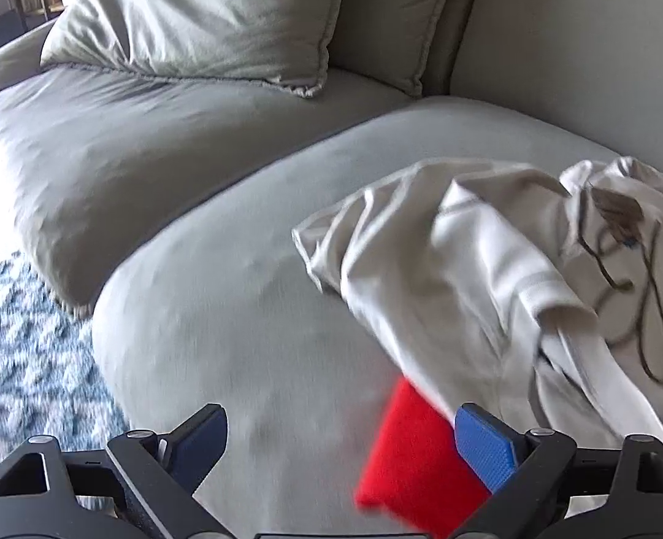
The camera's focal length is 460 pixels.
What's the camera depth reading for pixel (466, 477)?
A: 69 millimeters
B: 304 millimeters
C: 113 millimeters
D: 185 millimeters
D: 185 millimeters
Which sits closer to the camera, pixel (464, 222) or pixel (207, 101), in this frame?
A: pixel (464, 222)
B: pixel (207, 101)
A: pixel (464, 222)
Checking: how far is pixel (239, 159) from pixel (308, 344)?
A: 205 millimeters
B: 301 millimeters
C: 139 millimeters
B: 301 millimeters
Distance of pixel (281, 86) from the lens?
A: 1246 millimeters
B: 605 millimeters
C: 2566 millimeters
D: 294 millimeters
B: 605 millimeters
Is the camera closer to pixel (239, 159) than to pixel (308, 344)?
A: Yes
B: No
B: No
